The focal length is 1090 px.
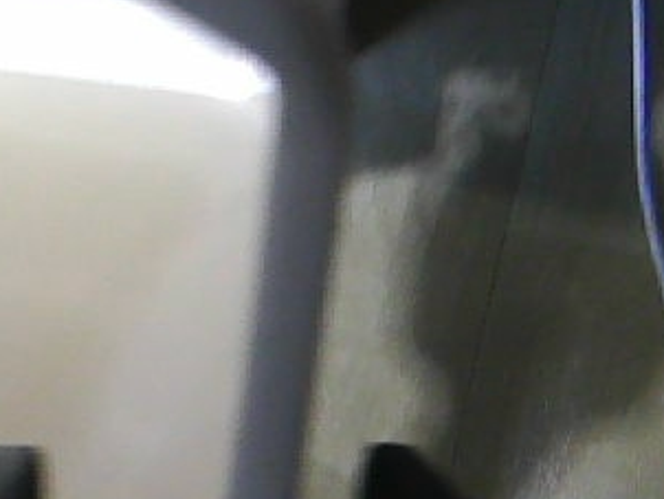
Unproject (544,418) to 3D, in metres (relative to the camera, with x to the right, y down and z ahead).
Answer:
(0.123, 0.099, 0.657)

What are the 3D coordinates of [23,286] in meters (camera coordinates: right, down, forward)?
(-0.092, 0.011, 0.318)

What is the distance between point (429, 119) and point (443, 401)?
174mm

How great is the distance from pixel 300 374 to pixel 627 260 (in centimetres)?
51.1

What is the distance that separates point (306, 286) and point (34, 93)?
14.93 inches

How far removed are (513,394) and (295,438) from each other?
0.546 m

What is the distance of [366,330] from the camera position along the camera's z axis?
650 millimetres

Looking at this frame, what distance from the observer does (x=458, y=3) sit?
1.880 feet

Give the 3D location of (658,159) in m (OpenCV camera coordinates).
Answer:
(0.167, -0.047, 0.591)

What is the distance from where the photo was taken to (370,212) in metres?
0.624

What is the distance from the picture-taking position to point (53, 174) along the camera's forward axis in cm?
40.0

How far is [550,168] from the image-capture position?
1.972 feet

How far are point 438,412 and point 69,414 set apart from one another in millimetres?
433

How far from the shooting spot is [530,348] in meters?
0.641

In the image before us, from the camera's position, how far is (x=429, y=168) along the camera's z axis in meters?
0.608

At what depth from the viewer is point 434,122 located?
598mm

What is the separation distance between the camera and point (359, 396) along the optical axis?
67.0 cm

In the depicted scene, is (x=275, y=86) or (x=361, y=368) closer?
(x=275, y=86)

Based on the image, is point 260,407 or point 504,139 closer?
point 260,407

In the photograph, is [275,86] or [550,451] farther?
[550,451]

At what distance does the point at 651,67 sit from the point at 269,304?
49.7cm
